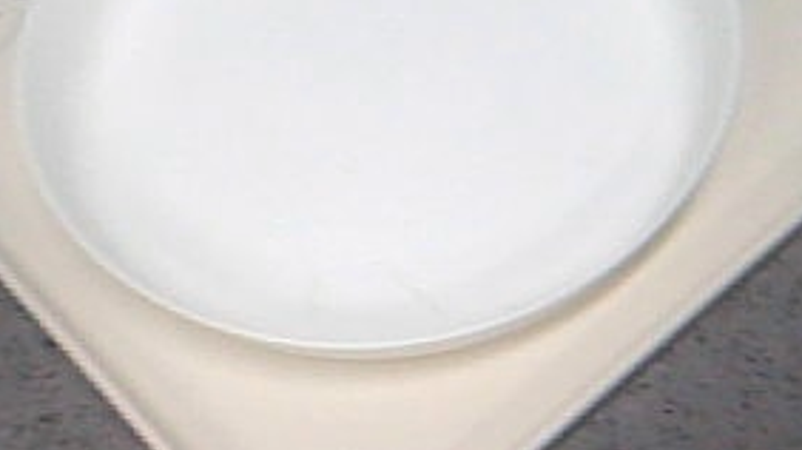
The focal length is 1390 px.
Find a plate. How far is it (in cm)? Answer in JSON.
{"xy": [382, 66], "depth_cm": 37.4}
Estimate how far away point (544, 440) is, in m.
0.312
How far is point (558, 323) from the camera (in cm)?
33.2
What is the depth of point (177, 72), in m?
0.380
